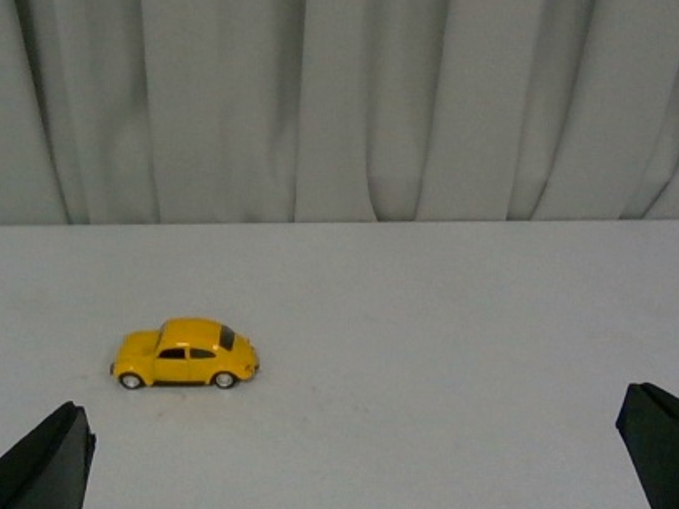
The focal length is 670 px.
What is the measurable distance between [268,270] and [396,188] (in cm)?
15.9

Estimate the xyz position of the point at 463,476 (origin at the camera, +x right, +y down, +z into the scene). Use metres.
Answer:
(0.077, 0.140, 0.424)

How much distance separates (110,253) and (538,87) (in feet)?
1.414

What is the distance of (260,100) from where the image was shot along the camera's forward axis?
596mm

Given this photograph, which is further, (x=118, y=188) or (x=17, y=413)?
(x=118, y=188)

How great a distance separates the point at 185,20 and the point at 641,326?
1.493ft

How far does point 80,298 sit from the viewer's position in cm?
56.3

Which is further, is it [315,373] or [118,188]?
[118,188]

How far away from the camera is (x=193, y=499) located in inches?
15.52

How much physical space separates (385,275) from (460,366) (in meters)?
0.135

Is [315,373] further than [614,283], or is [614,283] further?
[614,283]

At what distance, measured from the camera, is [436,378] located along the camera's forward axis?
50.4 centimetres

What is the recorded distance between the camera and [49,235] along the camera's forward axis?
65.9 cm

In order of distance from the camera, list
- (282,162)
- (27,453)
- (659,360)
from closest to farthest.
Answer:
1. (27,453)
2. (659,360)
3. (282,162)

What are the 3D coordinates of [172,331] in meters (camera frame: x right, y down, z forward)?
(-0.119, 0.055, 0.462)

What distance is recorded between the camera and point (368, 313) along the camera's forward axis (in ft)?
1.869

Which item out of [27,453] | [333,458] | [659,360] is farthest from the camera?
[659,360]

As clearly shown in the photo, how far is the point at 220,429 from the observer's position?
444mm

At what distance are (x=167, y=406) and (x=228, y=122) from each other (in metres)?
0.270

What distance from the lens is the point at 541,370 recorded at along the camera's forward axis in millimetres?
518

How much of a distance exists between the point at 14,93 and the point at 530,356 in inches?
19.27

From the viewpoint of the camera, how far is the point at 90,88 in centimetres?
56.9

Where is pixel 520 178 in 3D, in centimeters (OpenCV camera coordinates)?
(17.6, -7.5, 67.5)
